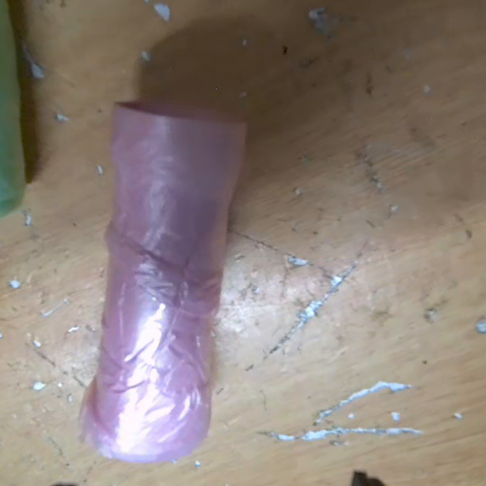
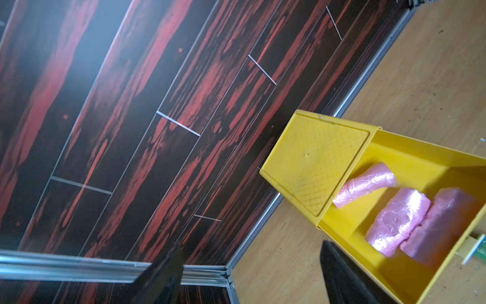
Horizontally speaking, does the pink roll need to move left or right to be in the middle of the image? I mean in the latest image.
Left
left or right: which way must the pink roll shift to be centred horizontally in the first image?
Right
